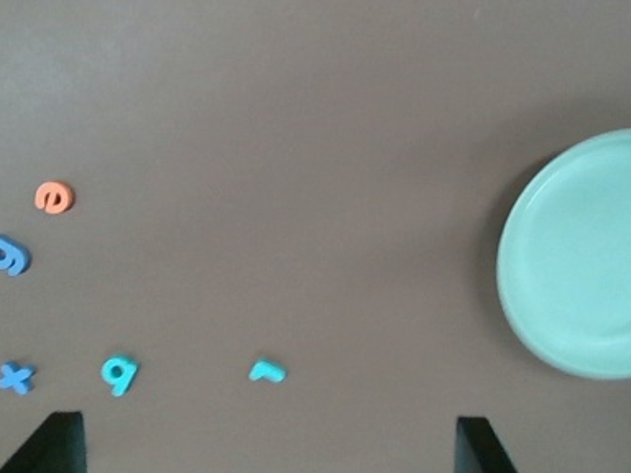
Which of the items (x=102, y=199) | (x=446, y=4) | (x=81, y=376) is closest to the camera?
(x=446, y=4)

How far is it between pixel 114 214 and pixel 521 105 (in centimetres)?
32.9

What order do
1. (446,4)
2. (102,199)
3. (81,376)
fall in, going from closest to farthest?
(446,4), (102,199), (81,376)

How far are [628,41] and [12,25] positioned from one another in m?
0.464

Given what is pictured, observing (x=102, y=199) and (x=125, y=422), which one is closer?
(x=102, y=199)

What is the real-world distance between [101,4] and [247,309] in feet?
0.860

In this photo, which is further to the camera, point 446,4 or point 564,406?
point 564,406

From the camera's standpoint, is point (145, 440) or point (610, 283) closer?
point (610, 283)

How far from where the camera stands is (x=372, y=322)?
0.531 m

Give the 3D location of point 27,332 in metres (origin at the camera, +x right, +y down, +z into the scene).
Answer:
(-0.239, 0.079, 0.530)

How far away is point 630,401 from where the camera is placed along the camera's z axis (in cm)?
55.1

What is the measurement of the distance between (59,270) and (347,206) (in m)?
0.238

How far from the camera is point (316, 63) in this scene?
47.4 cm

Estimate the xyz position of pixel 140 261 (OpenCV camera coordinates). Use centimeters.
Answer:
(-14.1, 2.0, 51.5)

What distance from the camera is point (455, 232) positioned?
0.510m

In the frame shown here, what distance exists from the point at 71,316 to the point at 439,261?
30.5 cm

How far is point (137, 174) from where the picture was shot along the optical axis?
0.496m

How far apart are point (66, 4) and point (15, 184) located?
146 millimetres

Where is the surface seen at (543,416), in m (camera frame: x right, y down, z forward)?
(0.196, 0.154, 0.554)

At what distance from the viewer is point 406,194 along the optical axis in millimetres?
502

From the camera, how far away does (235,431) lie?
0.556 metres

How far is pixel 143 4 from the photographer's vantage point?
461 mm

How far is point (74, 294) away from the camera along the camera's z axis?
20.55 inches
